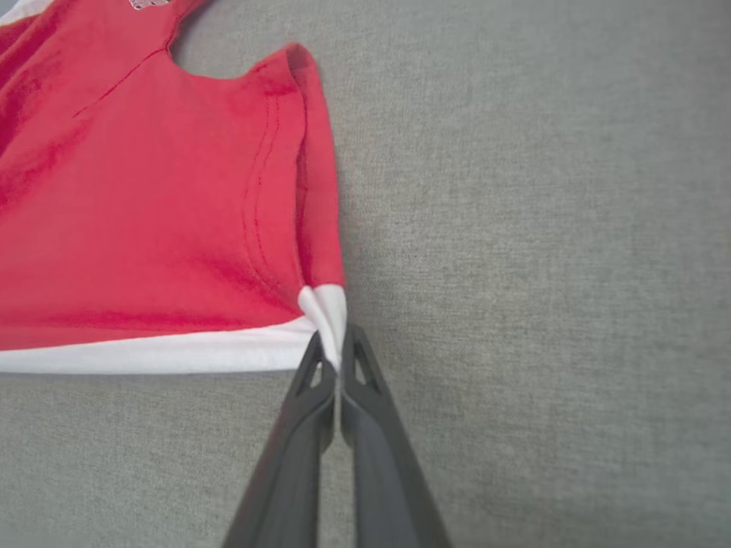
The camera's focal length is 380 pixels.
As seen in the photo, which lies farther from the camera: the surface at column 259, row 262 or the surface at column 284, row 64? Return JSON.

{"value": "surface at column 284, row 64"}

How far does the surface at column 595, row 341 lie from the point of view of this shot? (Unit: centimetres) Return JSON.

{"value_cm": 11.1}

Is the surface at column 194, row 135 or is the surface at column 10, row 192 the farther one from the camera? Return JSON.

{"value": "surface at column 10, row 192"}

Of the two, the surface at column 285, row 289 and the surface at column 535, row 342, which one is farther back? Return JSON.

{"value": "surface at column 285, row 289"}

If I drew a straight line from the surface at column 285, row 289 to the surface at column 535, row 342, how long would it be? (Unit: centimetres) Return JSON.

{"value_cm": 8.4}

